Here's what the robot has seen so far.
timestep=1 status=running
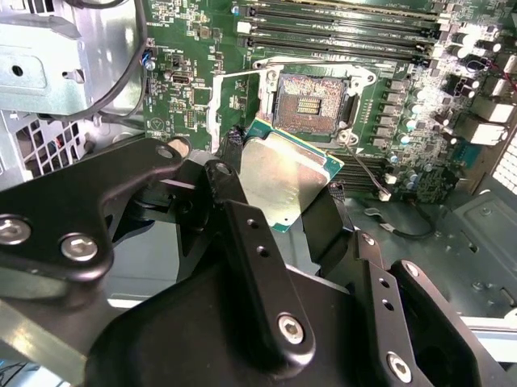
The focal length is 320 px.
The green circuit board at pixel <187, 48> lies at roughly 252 mm from the camera.
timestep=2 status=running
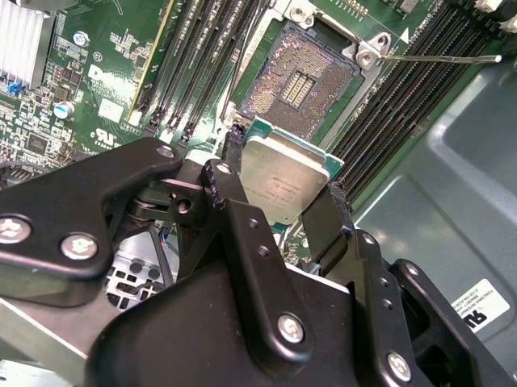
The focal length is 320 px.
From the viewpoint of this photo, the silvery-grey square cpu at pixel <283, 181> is 148 mm away.
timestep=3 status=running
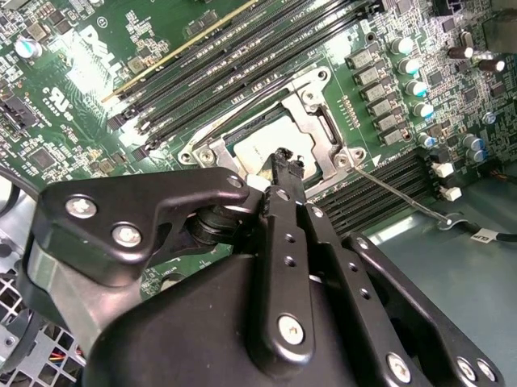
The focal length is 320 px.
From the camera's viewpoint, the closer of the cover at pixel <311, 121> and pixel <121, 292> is pixel <121, 292>.
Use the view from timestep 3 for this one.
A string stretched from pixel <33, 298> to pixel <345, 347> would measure 77 mm.
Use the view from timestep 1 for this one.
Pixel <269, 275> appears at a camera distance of 73 mm.
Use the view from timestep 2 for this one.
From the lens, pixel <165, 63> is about 182 mm away.
